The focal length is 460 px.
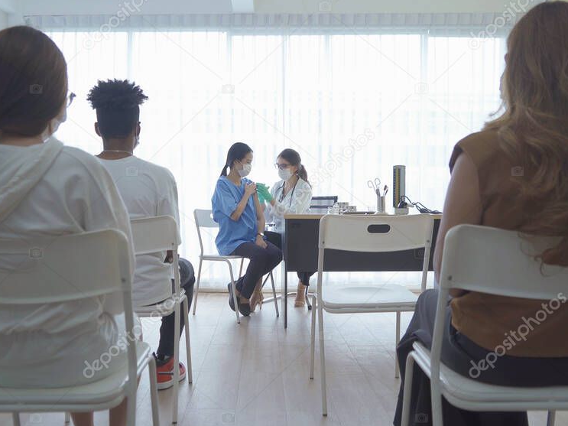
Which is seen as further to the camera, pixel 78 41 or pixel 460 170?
pixel 78 41

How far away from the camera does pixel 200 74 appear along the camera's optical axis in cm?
429

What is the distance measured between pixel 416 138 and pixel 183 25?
244 centimetres

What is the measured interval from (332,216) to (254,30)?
316 centimetres

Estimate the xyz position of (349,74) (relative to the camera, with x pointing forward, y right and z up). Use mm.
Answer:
(4331, 619, 1304)

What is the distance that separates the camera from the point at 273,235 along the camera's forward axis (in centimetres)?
379

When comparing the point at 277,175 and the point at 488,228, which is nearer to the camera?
the point at 488,228

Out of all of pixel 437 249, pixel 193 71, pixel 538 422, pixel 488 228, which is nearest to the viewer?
pixel 488 228

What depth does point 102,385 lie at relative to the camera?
37.1 inches

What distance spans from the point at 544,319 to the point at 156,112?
3.96m

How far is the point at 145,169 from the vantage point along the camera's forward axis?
1.79 m

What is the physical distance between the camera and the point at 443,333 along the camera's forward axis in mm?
1014

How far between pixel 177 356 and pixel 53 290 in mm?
1004

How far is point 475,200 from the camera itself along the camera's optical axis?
3.03 ft

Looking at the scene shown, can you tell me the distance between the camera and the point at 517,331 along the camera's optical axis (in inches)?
35.9

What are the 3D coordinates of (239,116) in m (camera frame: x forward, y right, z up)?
(4.30, -0.42, 0.90)

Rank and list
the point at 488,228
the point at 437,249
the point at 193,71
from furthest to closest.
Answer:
the point at 193,71 > the point at 437,249 > the point at 488,228

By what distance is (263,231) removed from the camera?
3.59 m

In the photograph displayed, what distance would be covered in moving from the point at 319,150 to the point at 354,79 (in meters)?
0.74

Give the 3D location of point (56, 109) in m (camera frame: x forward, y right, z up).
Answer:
(0.98, -0.48, 0.22)

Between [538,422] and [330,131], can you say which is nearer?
[538,422]

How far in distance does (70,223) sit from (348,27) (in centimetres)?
398

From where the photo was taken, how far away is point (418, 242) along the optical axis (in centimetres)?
181
